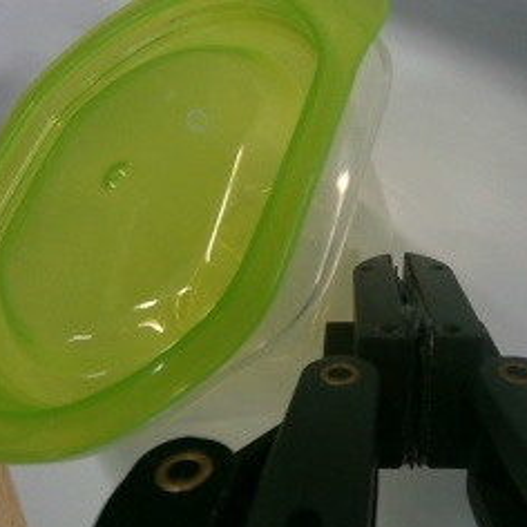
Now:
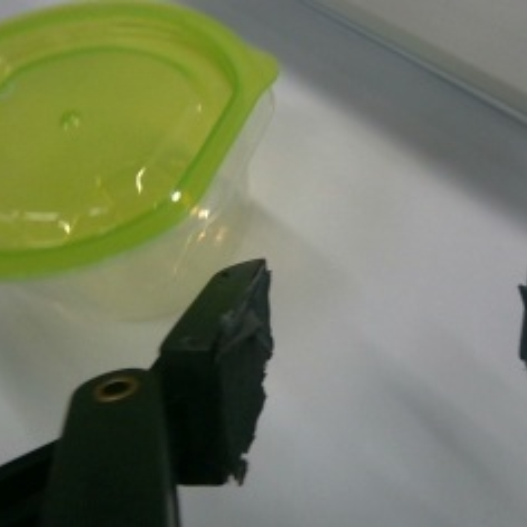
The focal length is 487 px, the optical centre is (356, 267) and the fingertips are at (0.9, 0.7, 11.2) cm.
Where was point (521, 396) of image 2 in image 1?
out of view
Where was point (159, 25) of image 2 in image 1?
[214, 4]
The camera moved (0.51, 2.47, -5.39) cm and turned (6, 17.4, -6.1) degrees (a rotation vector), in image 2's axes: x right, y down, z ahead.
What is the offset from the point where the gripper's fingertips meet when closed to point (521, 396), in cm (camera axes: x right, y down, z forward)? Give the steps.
In image 1: out of view, so can't triangulate
Depth by eye: about 15.1 cm
Right of the camera = (x - centre x) * depth / focal length = (521 - 356) * 15.1 / 487 = 5.1 cm
Down from the camera = (y - centre y) * depth / focal length = (396 - 267) * 15.1 / 487 = 4.0 cm
Offset = (right, down, depth) - fingertips = (5.1, 4.0, 15.1) - (0.9, 0.7, 11.2) = (4.2, 3.3, 3.9) cm
Would closing now pinch that exact spot? no
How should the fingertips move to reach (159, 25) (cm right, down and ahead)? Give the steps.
In image 1: (214, 4)
Lens distortion: small
Corrected for the turn = (214, 4) rotated by (-6, -17.4, 6.1) degrees = (77, 14)
Disparity in x = 77 - 159 = -82 px
Pixels from centre = 77 - 356 = -279 px
Depth = (focal length * move right - pixels from centre * move ahead) / disparity = (487 * 0.51 - (-279) * (-5.39)) / (-82) = (248.37 - 1503.81) / (-82) = -1255.44 / (-82) = 15.3 cm
Right of the camera = (x - centre x) * depth / focal length = (159 - 356) * 15.3 / 487 = -6.2 cm
Down from the camera = (y - centre y) * depth / focal length = (25 - 267) * 15.3 / 487 = -7.6 cm
Offset = (right, down, depth) - fingertips = (-6.2, -7.6, 15.3) - (0.9, 0.7, 11.2) = (-7.1, -8.3, 4.1) cm
Would closing now pinch that exact spot? no
